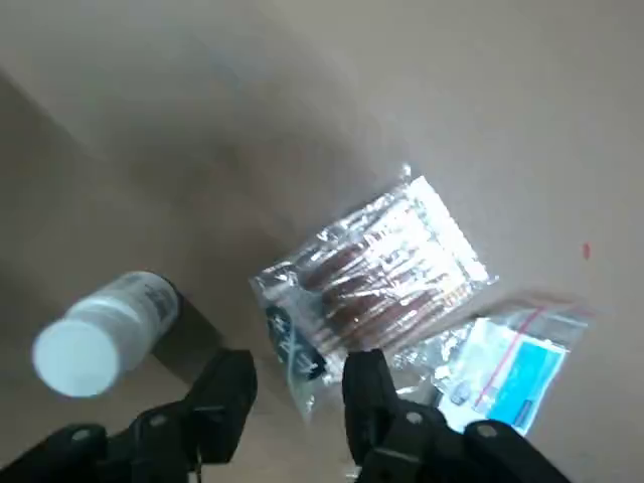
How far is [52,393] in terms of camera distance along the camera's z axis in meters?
0.197

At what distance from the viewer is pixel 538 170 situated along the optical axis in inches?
7.19

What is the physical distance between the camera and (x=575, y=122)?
17.9 cm

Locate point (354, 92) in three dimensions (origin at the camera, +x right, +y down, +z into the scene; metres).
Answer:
(0.013, -0.069, 0.174)

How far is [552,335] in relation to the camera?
19.8 cm

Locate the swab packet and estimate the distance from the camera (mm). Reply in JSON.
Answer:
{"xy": [378, 267], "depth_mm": 189}

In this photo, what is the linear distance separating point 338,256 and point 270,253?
0.033 meters

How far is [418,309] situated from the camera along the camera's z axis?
19.3 centimetres

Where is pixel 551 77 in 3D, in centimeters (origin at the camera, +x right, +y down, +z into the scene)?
(10.3, -7.6, 17.5)

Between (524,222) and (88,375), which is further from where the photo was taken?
(524,222)

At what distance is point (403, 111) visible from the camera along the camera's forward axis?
17.6 cm

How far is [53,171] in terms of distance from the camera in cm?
17.7

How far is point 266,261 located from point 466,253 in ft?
0.319

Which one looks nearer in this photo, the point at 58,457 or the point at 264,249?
the point at 58,457

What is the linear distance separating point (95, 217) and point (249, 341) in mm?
94

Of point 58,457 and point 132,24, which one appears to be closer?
point 58,457

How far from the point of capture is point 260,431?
0.669 feet
